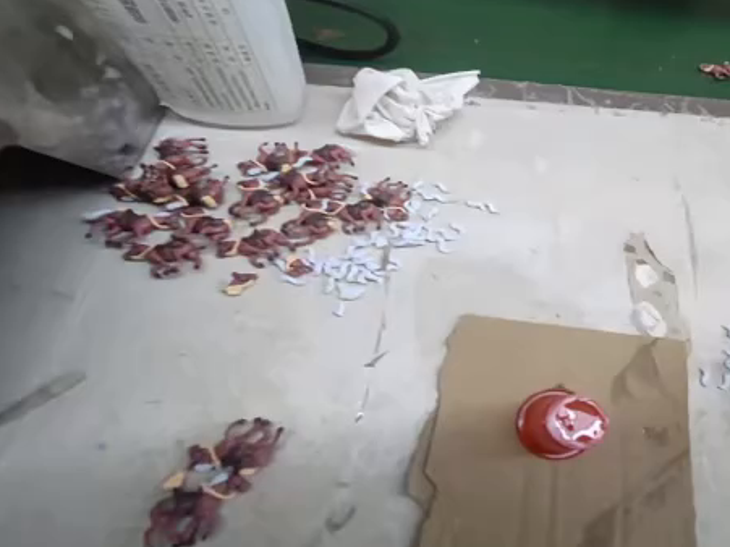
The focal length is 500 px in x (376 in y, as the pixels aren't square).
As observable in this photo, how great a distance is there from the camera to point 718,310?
255 mm

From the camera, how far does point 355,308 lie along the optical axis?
10.71 inches

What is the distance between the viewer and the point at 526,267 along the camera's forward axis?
27.8cm

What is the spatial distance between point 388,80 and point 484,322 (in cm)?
19.1

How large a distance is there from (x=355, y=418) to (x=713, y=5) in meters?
0.70

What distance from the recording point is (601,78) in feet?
1.67

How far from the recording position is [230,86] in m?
0.28

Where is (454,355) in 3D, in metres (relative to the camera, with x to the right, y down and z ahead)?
(0.045, 0.054, 0.259)

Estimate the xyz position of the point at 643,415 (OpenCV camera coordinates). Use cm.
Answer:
(13.6, 9.5, 23.4)

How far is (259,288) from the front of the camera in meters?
0.28

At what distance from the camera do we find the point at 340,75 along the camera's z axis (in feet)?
1.10

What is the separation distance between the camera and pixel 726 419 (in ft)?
0.76

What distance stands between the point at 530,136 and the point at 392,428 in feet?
0.80

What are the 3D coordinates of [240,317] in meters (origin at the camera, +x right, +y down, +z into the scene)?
(-0.054, 0.026, 0.276)

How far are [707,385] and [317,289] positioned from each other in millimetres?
215

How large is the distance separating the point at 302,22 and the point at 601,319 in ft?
1.11

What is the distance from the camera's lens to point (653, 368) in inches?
9.56
